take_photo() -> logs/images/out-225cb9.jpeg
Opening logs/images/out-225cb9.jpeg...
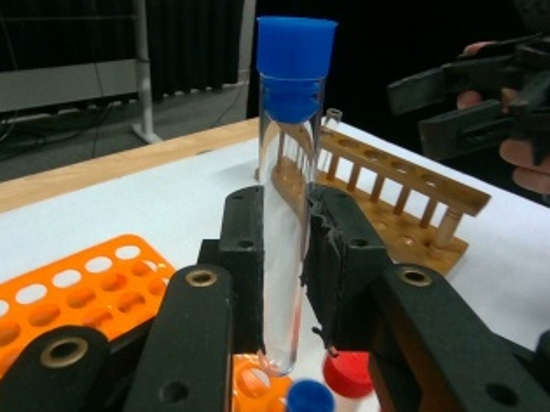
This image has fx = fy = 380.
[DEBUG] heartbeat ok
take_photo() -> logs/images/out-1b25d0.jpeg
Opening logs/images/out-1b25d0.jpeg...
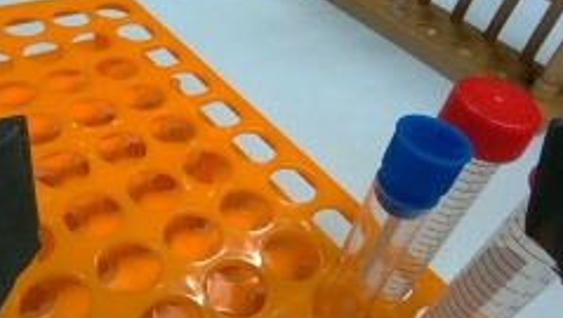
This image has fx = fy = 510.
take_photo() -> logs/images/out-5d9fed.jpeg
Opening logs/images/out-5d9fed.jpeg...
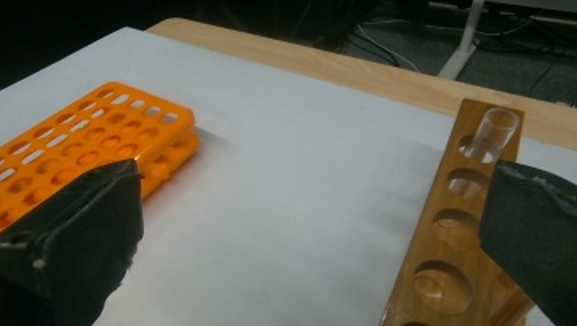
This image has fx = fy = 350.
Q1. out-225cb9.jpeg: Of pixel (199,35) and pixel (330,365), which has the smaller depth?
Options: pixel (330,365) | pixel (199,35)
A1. pixel (330,365)

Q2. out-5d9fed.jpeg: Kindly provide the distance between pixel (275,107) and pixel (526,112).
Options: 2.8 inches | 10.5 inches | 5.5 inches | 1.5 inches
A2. 10.5 inches

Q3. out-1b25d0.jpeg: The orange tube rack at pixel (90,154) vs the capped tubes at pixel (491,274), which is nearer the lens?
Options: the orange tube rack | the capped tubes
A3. the capped tubes

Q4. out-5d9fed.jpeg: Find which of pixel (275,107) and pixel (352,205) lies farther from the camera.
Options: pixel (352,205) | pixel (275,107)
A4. pixel (275,107)

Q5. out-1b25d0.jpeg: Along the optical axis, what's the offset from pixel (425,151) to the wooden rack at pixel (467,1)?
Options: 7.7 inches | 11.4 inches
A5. 11.4 inches

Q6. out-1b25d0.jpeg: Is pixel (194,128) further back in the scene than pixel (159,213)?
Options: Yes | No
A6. Yes

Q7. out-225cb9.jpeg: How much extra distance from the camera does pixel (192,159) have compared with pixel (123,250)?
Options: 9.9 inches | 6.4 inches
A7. 6.4 inches

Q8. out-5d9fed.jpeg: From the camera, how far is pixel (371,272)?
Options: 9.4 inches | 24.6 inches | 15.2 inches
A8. 9.4 inches

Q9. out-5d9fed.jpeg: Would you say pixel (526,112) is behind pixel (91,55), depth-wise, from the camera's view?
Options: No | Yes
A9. No

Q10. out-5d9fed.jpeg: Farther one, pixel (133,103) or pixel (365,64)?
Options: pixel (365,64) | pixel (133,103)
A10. pixel (365,64)

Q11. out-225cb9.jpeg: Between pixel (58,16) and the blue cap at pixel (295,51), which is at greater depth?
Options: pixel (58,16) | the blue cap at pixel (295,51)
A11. pixel (58,16)

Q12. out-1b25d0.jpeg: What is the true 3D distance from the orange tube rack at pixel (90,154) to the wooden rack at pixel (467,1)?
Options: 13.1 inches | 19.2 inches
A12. 13.1 inches

